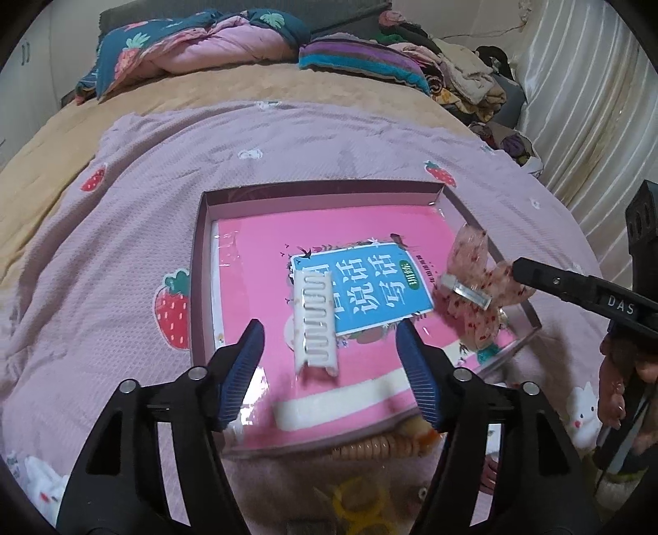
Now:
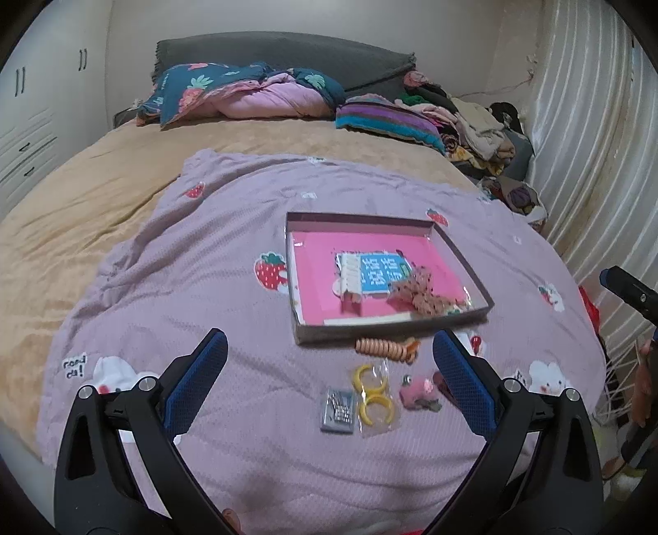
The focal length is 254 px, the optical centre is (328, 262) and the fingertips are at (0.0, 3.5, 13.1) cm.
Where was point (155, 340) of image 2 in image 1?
[55, 439]
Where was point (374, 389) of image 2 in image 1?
[366, 515]
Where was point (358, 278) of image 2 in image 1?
[327, 311]
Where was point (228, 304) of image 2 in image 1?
[118, 380]
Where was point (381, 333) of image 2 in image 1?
[373, 433]
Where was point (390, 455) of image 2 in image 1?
out of view
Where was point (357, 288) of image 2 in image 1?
[324, 335]
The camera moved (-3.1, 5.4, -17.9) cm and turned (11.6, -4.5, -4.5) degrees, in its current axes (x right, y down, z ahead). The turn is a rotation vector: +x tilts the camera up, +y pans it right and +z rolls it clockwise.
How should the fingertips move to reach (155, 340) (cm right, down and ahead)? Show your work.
Same point in image 1: (55, 439)
Lens distortion: too large to triangulate
Depth by eye ≈ 23.8 cm
Right of the camera ≈ -20.3 cm
Down from the camera ≈ 9.2 cm
Offset = (right, down, depth) - fingertips = (-20.3, 9.2, 23.8) - (0.0, 3.5, 13.1) = (-20.3, 5.7, 10.7) cm
Between the fingers? no
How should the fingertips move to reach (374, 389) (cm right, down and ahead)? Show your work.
Same point in image 1: (366, 515)
Lens distortion: too large to triangulate
Depth by eye ≈ 24.6 cm
Right of the camera ≈ 4.9 cm
Down from the camera ≈ 13.6 cm
Offset = (right, down, depth) - fingertips = (4.9, 13.6, 24.6) - (0.0, 3.5, 13.1) = (4.9, 10.1, 11.5) cm
Between the fingers? no
